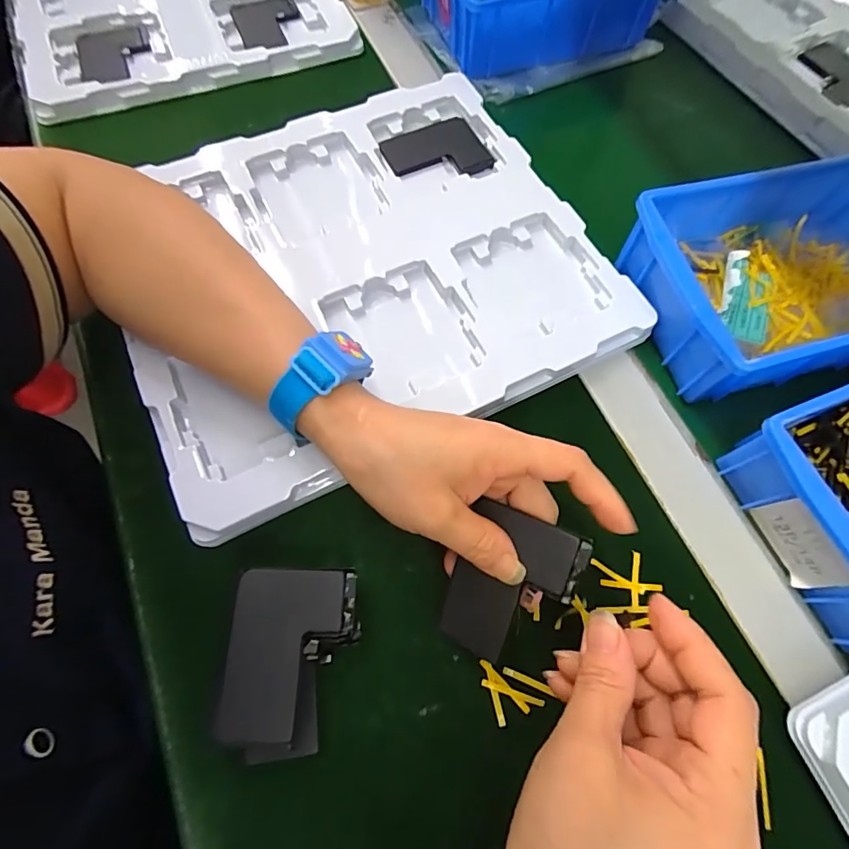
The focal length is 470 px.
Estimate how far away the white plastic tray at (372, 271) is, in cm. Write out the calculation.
Edge pixels: (178, 511), (639, 290)
True size ~ 35.6 cm
Size in the image = sqrt((639 - 178)**2 + (511 - 290)**2) = 511 px
Depth = focal length * true size / size in the image = 470 * 35.6 / 511 = 32.7 cm
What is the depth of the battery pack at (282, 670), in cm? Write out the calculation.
Edge pixels: (306, 569), (272, 761)
True size ~ 9.6 cm
Size in the image = sqrt((306 - 272)**2 + (761 - 569)**2) = 195 px
Depth = focal length * true size / size in the image = 470 * 9.6 / 195 = 23.1 cm
